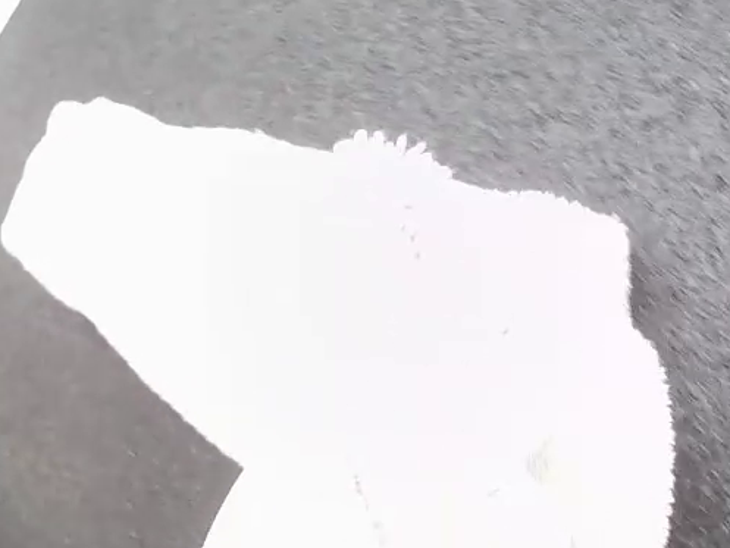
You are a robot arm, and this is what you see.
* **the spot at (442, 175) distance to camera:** 9.5 inches.
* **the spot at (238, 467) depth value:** 10.1 inches.
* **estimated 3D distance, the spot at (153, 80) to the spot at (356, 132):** 5.6 inches.
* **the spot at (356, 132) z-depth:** 10.8 inches.
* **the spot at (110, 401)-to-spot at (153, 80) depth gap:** 2.4 inches.
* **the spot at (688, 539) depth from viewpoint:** 6.6 inches.
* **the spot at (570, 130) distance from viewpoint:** 8.9 inches.
